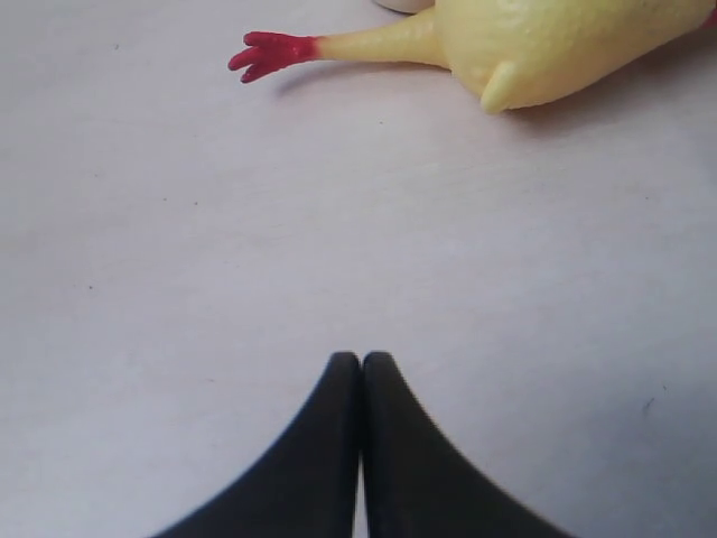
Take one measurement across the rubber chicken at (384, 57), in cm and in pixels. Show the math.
Real span ≈ 18.9 cm
Endpoints: (234, 57), (640, 57)
Apparent span = 640 - 234 = 406 px
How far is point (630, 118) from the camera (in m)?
0.28
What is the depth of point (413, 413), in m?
0.09
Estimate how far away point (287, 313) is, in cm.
24.0
